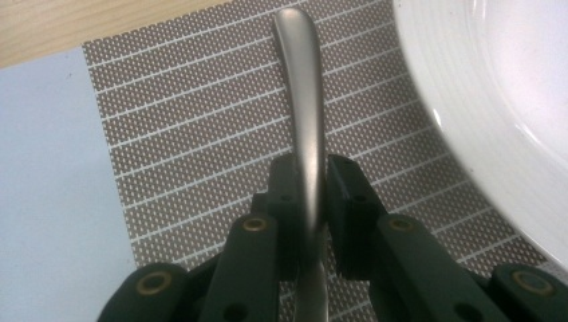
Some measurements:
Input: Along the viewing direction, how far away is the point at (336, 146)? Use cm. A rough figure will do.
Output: 11
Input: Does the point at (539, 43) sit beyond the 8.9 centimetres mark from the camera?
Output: yes
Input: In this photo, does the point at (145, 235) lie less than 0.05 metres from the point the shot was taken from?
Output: no
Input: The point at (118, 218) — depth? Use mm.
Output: 109
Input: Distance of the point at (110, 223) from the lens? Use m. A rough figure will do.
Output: 0.11
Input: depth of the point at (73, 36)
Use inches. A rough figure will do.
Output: 5
